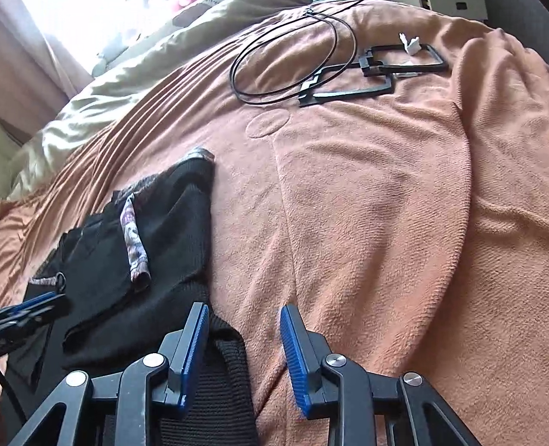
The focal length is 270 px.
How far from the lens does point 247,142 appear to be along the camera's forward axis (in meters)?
0.305

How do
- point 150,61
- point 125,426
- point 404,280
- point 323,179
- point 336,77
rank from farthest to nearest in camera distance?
point 150,61 → point 336,77 → point 323,179 → point 404,280 → point 125,426

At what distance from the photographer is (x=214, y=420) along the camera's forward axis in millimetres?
121

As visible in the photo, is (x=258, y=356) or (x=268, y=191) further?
(x=268, y=191)

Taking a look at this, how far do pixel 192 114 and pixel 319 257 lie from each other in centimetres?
34.2

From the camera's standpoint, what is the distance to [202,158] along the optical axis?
0.969 feet

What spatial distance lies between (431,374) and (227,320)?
0.136 metres

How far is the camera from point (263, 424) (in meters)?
0.121

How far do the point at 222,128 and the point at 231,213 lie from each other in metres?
0.163

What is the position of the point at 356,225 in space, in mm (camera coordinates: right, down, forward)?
(55, 1, 176)

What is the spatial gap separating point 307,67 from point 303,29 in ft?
0.352

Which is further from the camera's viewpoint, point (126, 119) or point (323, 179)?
point (126, 119)

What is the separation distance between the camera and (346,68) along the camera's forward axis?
0.311 metres

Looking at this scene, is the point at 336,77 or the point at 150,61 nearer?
the point at 336,77

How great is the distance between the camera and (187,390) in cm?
6.2

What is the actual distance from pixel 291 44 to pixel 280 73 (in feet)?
0.222

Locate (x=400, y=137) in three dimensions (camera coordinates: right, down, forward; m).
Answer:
(0.109, -0.074, 0.208)

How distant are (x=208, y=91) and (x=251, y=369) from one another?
1.355 ft

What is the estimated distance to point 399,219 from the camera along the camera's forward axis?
16.8 centimetres

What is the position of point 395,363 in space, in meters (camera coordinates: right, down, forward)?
(0.060, 0.065, 0.108)

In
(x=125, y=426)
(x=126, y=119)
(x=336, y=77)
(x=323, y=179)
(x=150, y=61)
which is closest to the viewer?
(x=125, y=426)

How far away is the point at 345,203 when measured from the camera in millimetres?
193

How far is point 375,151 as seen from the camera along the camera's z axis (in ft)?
0.688
